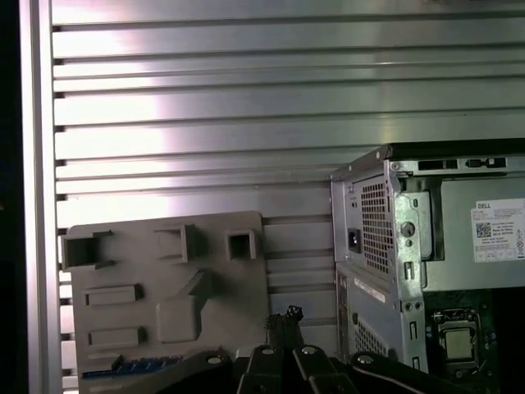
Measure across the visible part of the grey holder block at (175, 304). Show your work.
Real size ~ 2.8 cm
Edges: (162, 300), (200, 312)
Apparent size = sqrt((200 - 162)**2 + (312 - 300)**2) = 40 px
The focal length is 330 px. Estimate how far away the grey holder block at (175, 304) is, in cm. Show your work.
Distance from the camera = focal length * real size / apparent size = 330 * 2.8 / 40 = 23.1 cm
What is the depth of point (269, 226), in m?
0.376
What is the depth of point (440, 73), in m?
0.392
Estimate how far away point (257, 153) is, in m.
0.379
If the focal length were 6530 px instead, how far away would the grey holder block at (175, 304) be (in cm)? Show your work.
Distance from the camera = focal length * real size / apparent size = 6530 * 2.8 / 40 = 457.1 cm
